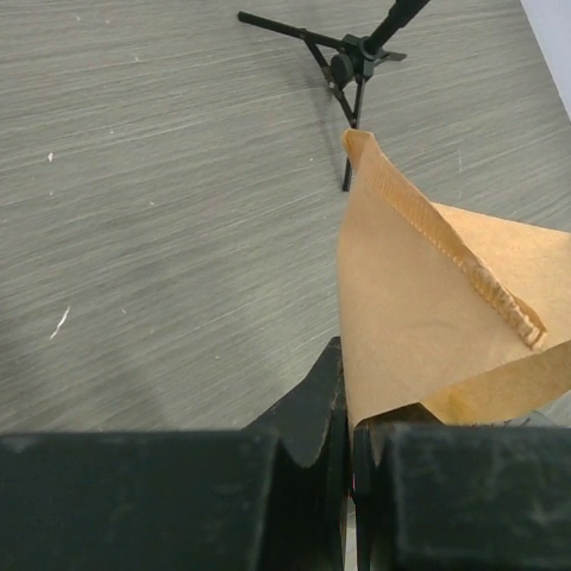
How far sideways must you move the gripper to be aligned with the brown paper coffee filter? (Unit: millimetres) Return JSON. Positive means right.
Answer: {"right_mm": 27}
Checking: how far is the brown paper coffee filter from my camera right now? (Unit: millimetres) Return JSON.
Answer: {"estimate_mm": 107}
